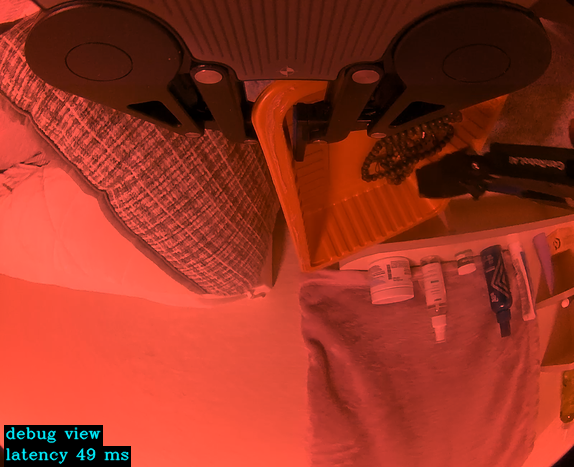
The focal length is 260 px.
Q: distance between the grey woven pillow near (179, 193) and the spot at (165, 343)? 398 millimetres
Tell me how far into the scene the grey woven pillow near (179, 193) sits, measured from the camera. 198 millimetres
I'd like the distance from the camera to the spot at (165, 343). 451 millimetres
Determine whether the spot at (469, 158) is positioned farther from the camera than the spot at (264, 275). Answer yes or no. no
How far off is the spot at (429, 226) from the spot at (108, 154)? 392 millimetres
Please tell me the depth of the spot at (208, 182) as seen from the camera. 213 millimetres
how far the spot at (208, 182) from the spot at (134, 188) 63 millimetres
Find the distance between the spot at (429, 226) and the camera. 353 millimetres
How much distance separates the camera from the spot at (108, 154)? 148 millimetres
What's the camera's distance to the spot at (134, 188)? 176 millimetres
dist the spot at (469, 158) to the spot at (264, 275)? 343 millimetres
